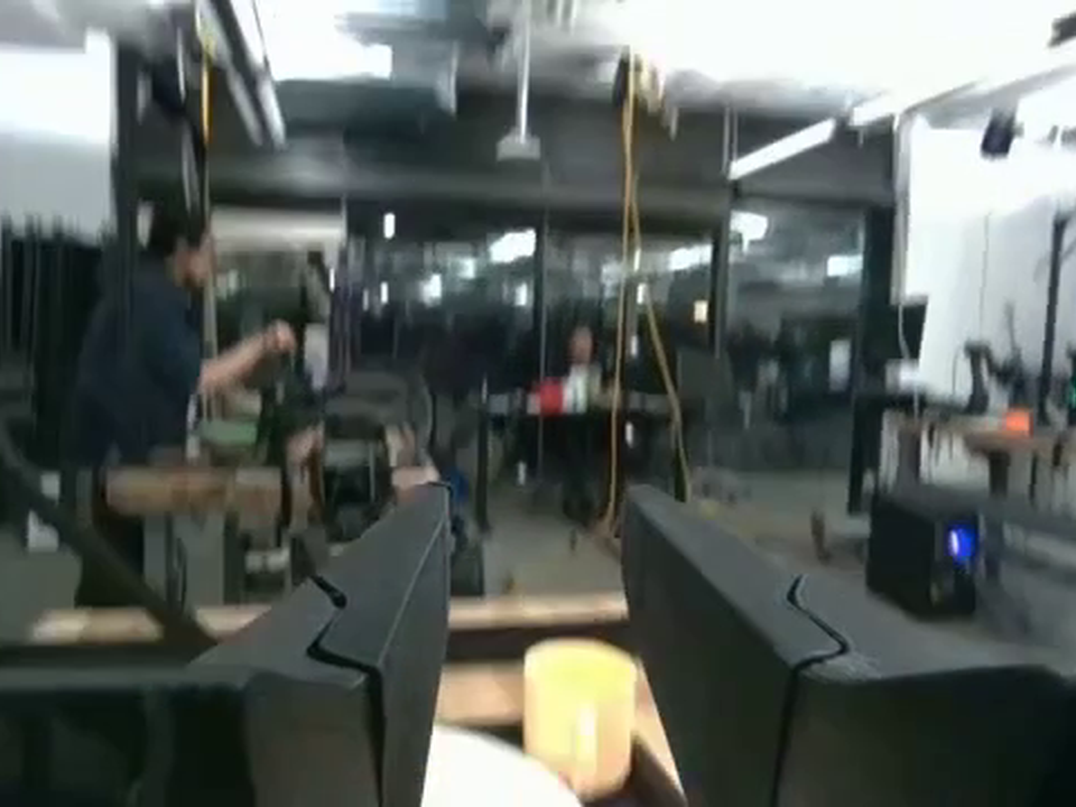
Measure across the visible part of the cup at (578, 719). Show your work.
Physical span ≈ 8.3 cm
Endpoints: (525, 719), (633, 719)
Apparent span = 633 - 525 = 108 px
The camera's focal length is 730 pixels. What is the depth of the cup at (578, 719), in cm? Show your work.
Depth = focal length × physical span / apparent span = 730 × 8.3 / 108 = 56.1 cm
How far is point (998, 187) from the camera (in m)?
3.88
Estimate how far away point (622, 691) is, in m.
0.56
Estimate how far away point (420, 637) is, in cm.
7.5
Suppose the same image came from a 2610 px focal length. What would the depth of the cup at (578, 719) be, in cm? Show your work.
Depth = focal length × physical span / apparent span = 2610 × 8.3 / 108 = 200.6 cm
